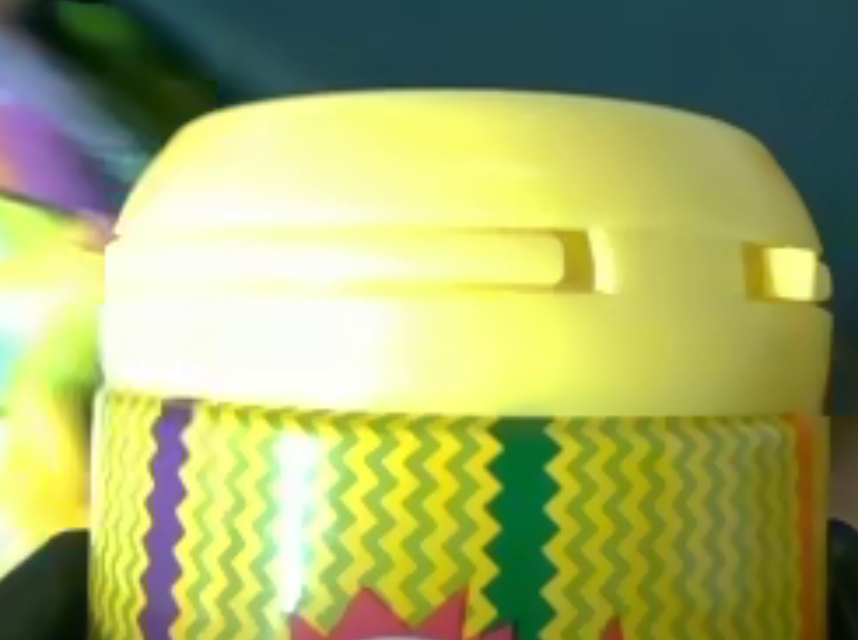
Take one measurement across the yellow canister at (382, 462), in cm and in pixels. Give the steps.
True size ≈ 4.8 cm
Opposite edges: (96, 459), (824, 468)
Size in the image = √((824 - 96)² + (468 - 459)²) = 728 px
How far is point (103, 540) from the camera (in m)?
0.076
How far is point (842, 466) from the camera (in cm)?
25.1
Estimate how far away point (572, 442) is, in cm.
6.3
